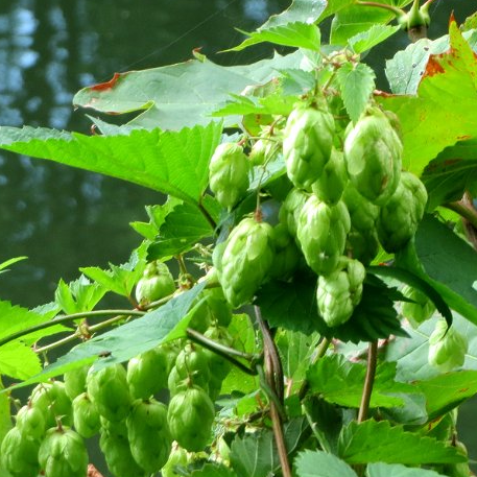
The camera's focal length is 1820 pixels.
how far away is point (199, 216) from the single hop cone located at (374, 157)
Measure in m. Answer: approximately 0.107 m
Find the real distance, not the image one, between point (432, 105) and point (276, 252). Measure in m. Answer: approximately 0.090 m
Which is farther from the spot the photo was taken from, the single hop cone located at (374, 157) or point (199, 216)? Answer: point (199, 216)
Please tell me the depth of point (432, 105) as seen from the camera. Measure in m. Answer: approximately 0.667 m
